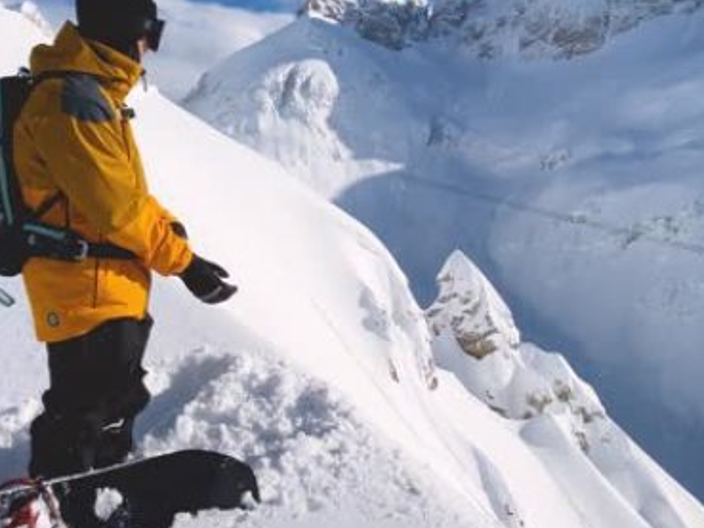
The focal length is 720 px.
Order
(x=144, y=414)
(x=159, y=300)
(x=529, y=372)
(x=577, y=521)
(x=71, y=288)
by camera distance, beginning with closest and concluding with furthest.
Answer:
(x=71, y=288) < (x=144, y=414) < (x=159, y=300) < (x=577, y=521) < (x=529, y=372)

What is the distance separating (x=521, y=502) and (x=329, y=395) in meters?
24.8

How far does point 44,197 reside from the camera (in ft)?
8.16

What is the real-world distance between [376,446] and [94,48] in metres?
1.96

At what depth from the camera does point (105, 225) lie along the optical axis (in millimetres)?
2426

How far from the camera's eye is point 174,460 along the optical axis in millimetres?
2758

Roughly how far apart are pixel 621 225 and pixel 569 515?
2061 inches

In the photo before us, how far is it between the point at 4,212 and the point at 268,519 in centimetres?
146

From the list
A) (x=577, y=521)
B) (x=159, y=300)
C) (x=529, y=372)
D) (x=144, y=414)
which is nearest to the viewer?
(x=144, y=414)

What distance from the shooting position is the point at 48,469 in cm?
268

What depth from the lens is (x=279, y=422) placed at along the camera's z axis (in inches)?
129

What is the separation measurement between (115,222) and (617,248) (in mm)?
81590

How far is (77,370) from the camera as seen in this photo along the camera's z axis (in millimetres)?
2628

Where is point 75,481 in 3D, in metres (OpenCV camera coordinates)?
(-1.01, 0.79, 2.57)

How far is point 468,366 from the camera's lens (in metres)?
42.1

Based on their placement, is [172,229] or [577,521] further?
[577,521]

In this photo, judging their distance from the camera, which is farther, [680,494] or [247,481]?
[680,494]

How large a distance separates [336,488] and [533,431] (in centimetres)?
3759

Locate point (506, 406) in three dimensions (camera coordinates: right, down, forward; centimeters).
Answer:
(882, 821, 4227)

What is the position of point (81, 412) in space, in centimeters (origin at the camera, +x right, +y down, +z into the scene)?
(-103, 56, 268)

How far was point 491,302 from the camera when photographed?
43.2 meters

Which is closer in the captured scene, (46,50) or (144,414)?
(46,50)

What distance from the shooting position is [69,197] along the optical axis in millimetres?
2417
